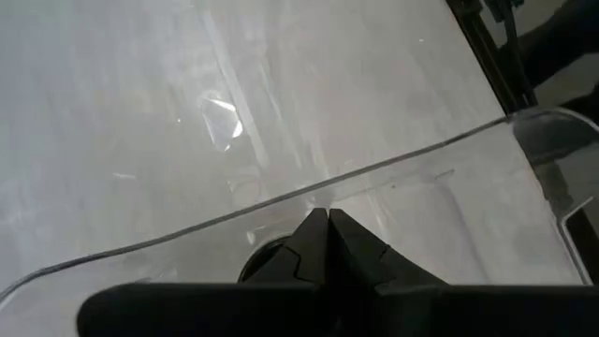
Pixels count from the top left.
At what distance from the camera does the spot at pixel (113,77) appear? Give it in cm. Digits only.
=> 22.1
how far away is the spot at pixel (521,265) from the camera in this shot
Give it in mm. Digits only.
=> 230
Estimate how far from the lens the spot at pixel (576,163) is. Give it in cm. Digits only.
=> 24.8
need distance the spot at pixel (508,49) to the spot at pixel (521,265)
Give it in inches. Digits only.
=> 7.0
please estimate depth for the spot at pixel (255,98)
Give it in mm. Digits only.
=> 229
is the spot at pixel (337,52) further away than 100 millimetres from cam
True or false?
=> true
